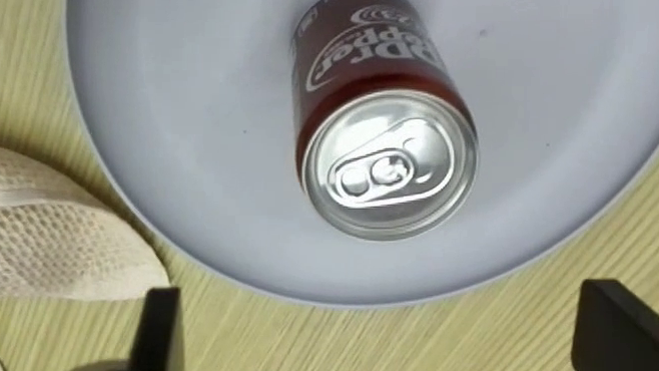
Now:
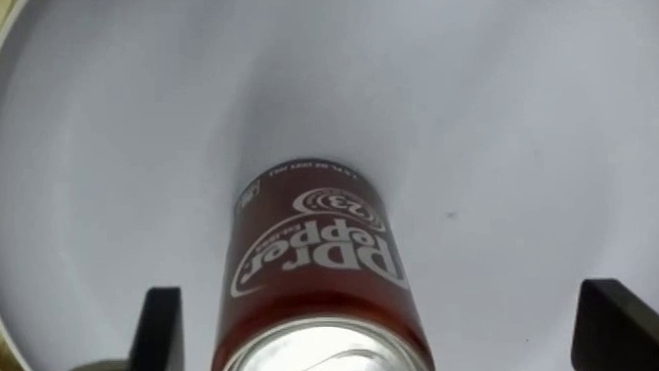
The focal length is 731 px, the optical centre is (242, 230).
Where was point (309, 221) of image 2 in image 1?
[367, 28]
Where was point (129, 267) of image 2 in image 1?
[205, 98]
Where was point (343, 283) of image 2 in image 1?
[401, 67]
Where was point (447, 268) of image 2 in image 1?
[478, 82]
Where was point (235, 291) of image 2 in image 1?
[311, 86]
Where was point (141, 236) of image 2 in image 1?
[212, 68]
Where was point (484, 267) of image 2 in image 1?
[511, 79]
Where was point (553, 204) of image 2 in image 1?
[572, 16]
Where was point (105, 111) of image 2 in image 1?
out of view
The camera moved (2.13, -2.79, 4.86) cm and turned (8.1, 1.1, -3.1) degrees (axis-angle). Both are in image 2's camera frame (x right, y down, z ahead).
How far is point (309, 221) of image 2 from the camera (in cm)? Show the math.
In image 1: (367, 28)
Lens distortion: small
Without the rotation = (367, 28) rotated by (-8.1, -1.1, 3.1) degrees = (357, 143)
Parallax in y = 143 - 221 = -78 px
Pixels from centre = 143 - 230 = -87 px
Depth = (focal length * move down - pixels from centre * move ahead) / parallax = (731 * (-2.79) - (-87) * 4.86) / (-78) = (-2039.49 - (-422.82)) / (-78) = -1616.67 / (-78) = 20.7 cm
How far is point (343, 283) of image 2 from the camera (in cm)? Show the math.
In image 1: (401, 67)
Lens distortion: small
Without the rotation = (401, 67) rotated by (-8.1, -1.1, 3.1) degrees = (389, 181)
Parallax in y = 181 - 283 = -102 px
Pixels from centre = 181 - 230 = -49 px
Depth = (focal length * move down - pixels from centre * move ahead) / parallax = (731 * (-2.79) - (-49) * 4.86) / (-102) = (-2039.49 - (-238.14)) / (-102) = -1801.35 / (-102) = 17.7 cm
